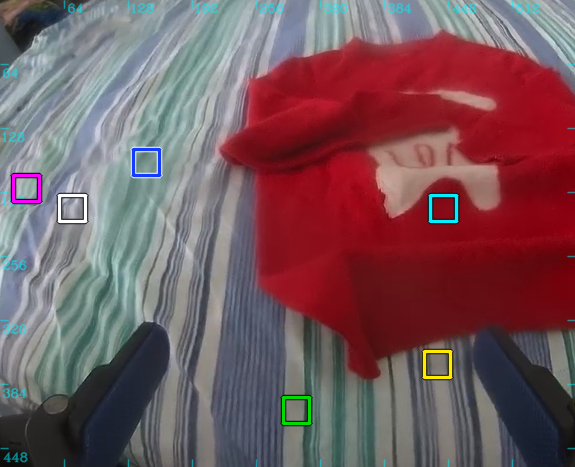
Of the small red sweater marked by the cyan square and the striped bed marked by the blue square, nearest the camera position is the small red sweater.
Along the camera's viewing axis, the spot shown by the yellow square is 230 millimetres out.
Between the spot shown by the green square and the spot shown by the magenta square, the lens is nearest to the spot shown by the green square.
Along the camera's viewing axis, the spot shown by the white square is 395 millimetres out.
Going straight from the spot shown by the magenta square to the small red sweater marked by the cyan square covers 552 millimetres.
